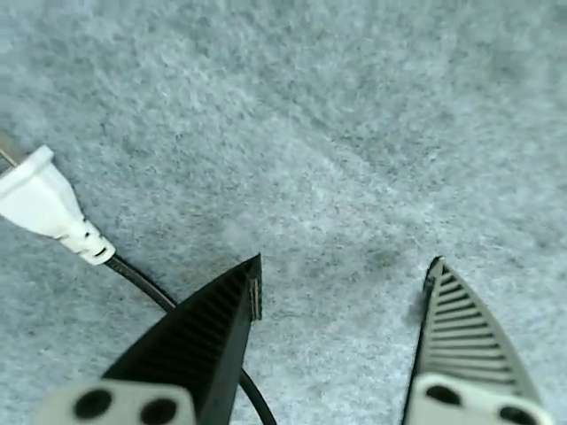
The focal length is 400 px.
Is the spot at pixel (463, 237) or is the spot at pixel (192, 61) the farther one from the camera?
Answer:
The spot at pixel (463, 237).
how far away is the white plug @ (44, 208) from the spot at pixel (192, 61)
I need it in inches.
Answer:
2.3 inches.
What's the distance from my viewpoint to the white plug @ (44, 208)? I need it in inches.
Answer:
4.5 inches.
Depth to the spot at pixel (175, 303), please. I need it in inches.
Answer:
6.0 inches.
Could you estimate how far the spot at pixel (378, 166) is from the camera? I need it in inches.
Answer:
4.5 inches.
